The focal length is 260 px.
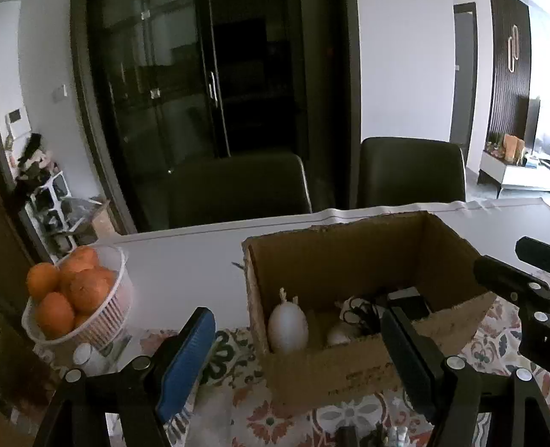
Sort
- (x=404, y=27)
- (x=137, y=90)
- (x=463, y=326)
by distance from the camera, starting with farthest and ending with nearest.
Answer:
(x=137, y=90) > (x=404, y=27) > (x=463, y=326)

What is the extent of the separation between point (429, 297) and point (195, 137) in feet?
4.629

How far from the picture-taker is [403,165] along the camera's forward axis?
72.1cm

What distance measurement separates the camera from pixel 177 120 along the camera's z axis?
133.5cm

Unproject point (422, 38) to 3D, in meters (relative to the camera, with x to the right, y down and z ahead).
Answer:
(0.744, -1.008, 0.971)

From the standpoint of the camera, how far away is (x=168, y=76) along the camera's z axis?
1.194 metres

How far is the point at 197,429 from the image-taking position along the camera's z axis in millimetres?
229

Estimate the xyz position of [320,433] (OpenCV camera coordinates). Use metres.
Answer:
(0.044, 0.228, 0.215)

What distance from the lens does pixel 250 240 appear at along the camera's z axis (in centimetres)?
27.5

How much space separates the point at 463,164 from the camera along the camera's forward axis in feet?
2.254

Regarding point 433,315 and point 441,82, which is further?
point 441,82

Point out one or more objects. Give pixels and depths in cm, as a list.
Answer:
- open cardboard box (334, 373): 18.1 cm
- small white bottle (88, 355): 24.7 cm

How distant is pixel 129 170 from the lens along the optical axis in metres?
1.474

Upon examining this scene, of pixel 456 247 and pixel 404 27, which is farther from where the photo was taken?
pixel 404 27

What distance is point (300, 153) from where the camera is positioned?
158.1 cm

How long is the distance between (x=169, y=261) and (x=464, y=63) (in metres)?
3.320

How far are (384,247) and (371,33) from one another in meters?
1.238

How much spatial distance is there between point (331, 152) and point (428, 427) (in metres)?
1.565
